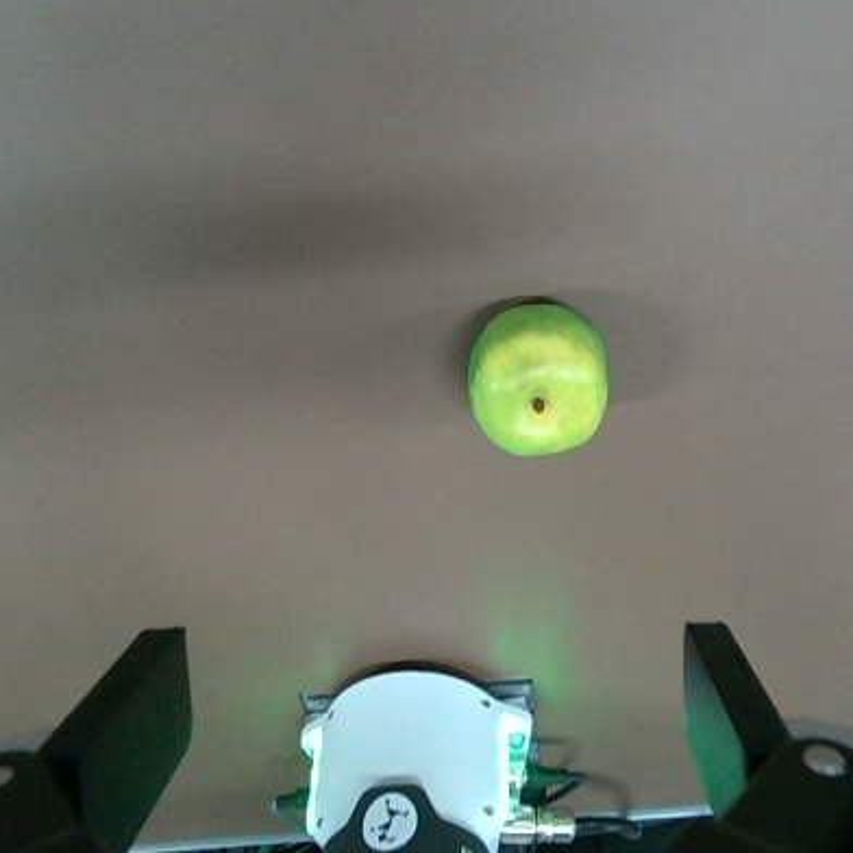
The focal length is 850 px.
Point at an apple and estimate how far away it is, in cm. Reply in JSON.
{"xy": [538, 381], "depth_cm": 43.8}
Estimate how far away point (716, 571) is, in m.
0.600
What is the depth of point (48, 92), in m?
0.418
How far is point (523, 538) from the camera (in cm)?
58.2
